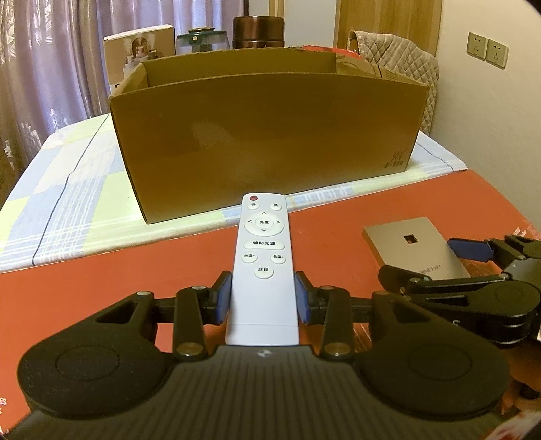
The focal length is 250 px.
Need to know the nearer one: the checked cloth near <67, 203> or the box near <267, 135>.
Should be the box.
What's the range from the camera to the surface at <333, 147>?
It's 23.7 centimeters away.
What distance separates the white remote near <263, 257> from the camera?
Close to 16.0 centimeters.
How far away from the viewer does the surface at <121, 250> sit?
Close to 20.3 centimeters.
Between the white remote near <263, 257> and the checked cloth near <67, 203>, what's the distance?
I get 26.3 centimeters.
